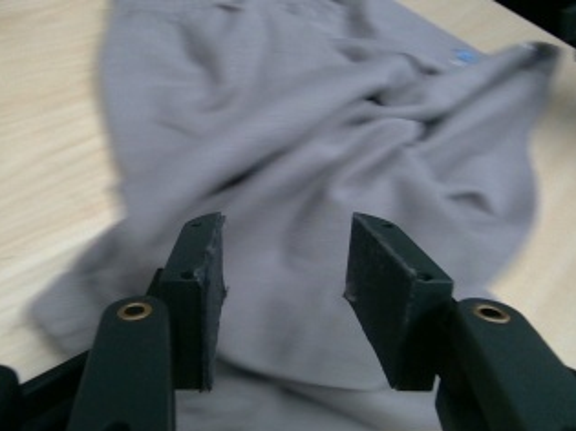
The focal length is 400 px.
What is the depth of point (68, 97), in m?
0.243
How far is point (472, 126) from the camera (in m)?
0.293
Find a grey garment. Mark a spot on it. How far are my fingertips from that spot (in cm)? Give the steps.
Where the fingertips would meet: at (286, 245), depth ≈ 11.4 cm
Grey garment: at (302, 112), depth ≈ 25.4 cm
Forward = object depth - fingertip depth = 25.4 - 11.4 = 14.0 cm
Right of the fingertips ≈ 2.2 cm
Down from the fingertips ≈ -7.6 cm
Distance = √(forward² + right² + down²) = √(14.0² + 2.2² + (-7.6)²) = 16.1 cm
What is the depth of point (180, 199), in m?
0.214
